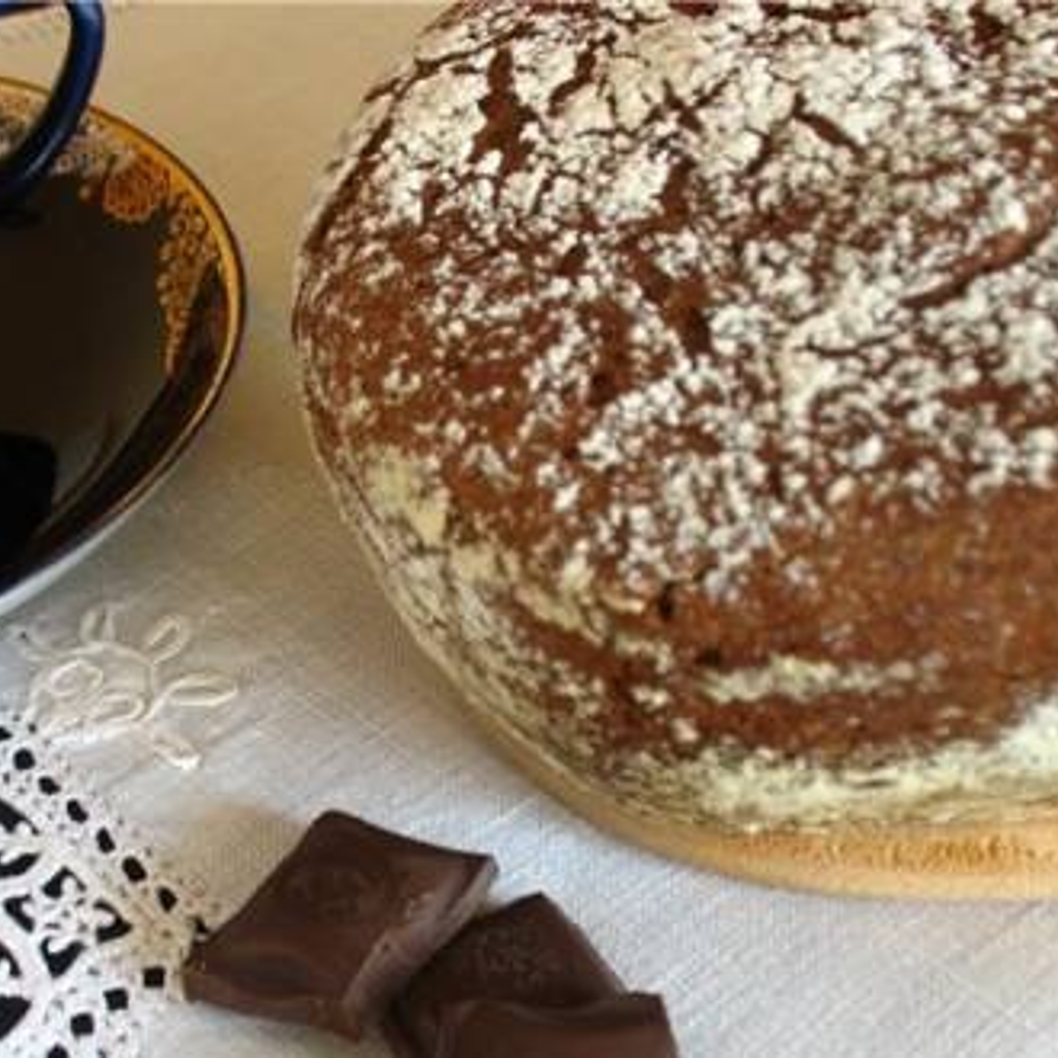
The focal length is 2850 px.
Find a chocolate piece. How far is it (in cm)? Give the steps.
Position in the image: (338, 928)
Endpoints: (197, 998), (485, 857)
Span in pixels = √((485 - 197)² + (998 - 857)²) = 321 px
True span ≈ 3.9 cm
Depth = focal length · true span / span in pixels = 2850 · 3.9 / 321 = 34.6 cm
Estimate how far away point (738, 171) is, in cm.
34.8
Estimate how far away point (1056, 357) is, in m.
0.321
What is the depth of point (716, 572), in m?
0.322
